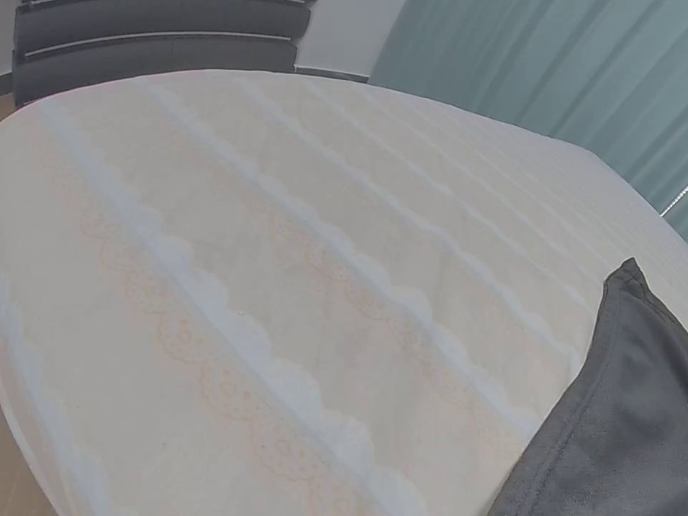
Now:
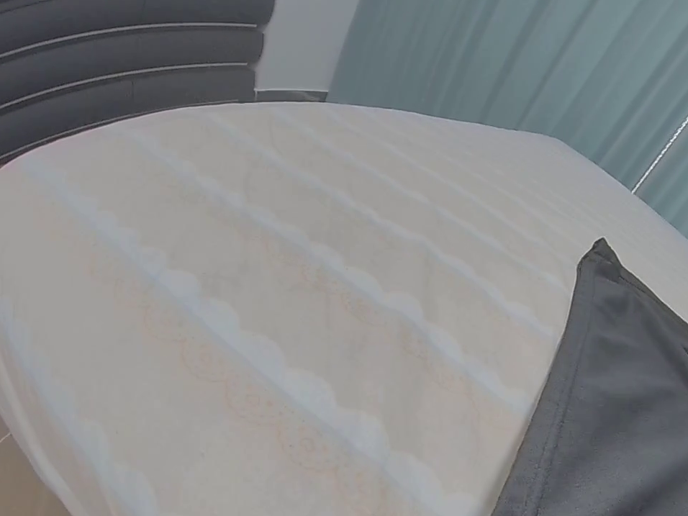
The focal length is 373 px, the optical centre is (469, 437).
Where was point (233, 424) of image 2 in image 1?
[204, 414]
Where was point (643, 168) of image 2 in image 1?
[672, 194]
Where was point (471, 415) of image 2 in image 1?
[469, 432]
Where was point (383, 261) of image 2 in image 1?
[396, 252]
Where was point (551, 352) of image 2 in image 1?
[563, 371]
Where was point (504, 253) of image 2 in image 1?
[525, 260]
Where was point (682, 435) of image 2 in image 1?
out of view
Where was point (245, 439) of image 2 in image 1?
[215, 432]
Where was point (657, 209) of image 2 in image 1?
[683, 235]
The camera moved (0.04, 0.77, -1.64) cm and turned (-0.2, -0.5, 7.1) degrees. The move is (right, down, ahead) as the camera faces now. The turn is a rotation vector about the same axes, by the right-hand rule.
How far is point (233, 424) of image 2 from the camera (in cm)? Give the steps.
Match in image 1: (204, 414)
Lens distortion: too large to triangulate
Depth by eye ~ 12.7 cm
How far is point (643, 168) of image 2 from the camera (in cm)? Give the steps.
Match in image 1: (672, 194)
Lens distortion: too large to triangulate
Depth by eye ~ 121.5 cm
